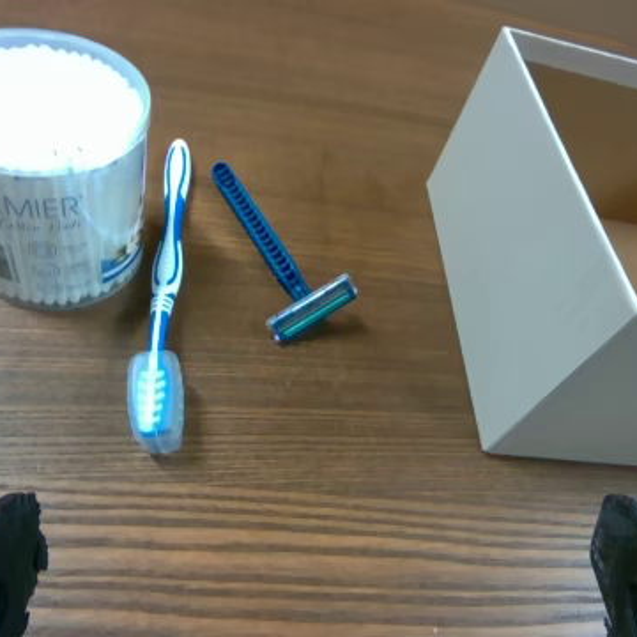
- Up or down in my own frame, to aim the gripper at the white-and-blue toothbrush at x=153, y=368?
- down
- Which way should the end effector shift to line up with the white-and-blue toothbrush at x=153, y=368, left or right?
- left
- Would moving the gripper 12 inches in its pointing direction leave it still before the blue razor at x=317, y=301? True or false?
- false
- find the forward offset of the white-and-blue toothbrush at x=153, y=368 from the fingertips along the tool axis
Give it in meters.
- about 0.113 meters
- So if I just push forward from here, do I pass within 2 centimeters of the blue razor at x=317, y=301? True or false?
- false
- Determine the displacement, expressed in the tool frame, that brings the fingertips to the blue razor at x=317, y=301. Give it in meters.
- left 0.002 meters, down 0.036 meters, forward 0.168 meters
